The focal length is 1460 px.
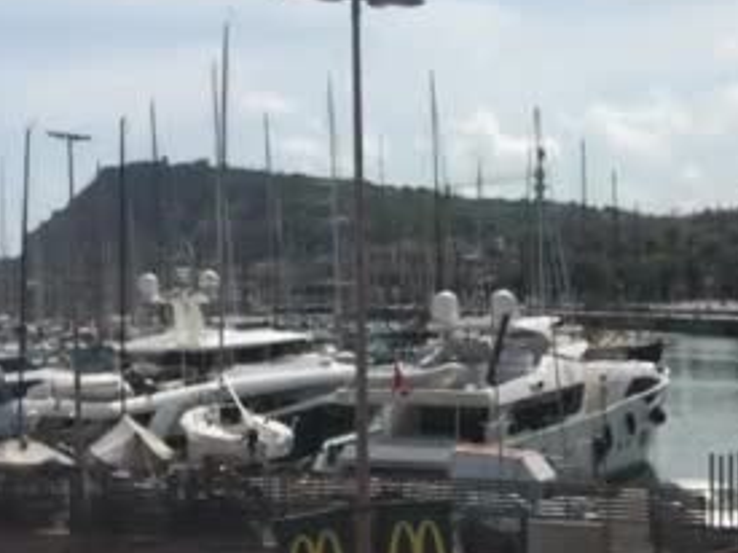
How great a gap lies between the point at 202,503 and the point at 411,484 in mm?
4143

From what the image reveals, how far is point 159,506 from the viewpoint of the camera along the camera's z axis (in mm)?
28371

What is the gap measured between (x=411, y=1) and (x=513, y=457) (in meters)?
20.6

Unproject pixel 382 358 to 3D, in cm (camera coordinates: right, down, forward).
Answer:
(59, 354, 6304)

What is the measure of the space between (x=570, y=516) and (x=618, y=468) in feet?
74.9

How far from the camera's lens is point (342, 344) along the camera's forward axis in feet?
228

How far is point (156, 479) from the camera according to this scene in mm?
29625

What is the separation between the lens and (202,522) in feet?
91.7

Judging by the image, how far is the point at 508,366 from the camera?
44327 mm

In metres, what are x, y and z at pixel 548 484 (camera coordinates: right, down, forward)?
(3.14, 3.64, 25.27)

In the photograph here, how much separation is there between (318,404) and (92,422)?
25.7 feet

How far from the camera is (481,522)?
25.9 metres

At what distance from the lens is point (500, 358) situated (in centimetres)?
4459

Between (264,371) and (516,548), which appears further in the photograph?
(264,371)

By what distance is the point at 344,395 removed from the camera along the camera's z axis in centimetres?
4546

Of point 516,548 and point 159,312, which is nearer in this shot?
point 516,548

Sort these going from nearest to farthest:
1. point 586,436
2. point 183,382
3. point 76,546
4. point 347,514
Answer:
1. point 347,514
2. point 76,546
3. point 586,436
4. point 183,382

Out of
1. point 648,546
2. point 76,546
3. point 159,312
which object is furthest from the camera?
point 159,312

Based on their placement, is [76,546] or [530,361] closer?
[76,546]

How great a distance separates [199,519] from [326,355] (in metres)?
32.1

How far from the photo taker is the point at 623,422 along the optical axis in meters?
47.2

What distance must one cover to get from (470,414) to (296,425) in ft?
43.2

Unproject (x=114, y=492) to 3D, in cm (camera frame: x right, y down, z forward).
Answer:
(-501, 426, 2898)
